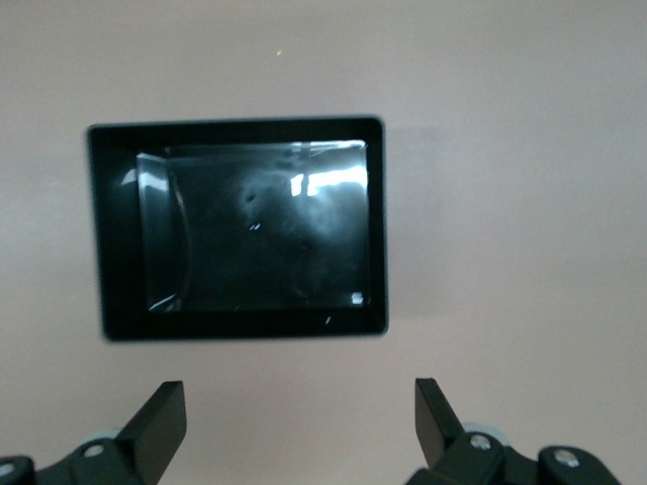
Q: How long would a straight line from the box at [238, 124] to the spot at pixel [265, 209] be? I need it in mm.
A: Approx. 121 millimetres.
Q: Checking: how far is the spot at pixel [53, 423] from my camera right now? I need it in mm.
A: Approx. 554 millimetres.
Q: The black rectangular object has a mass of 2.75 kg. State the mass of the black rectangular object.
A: 2.75 kg
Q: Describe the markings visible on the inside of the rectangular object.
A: Bright white glare and cloudy reflections
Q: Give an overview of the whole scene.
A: A black, rounded-corner rectangular object that looks like a shallow tray lies on a plain beige-grey surface. Its glossy interior catches bright reflections, especially toward the upper right. Two dark gripper fingers with visible screws reach in from the bottom left and bottom right.
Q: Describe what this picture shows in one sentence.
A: A black rectangular tray-like object with a shiny interior sits on a plain pale surface, with two dark gripper fingers at the bottom edge.
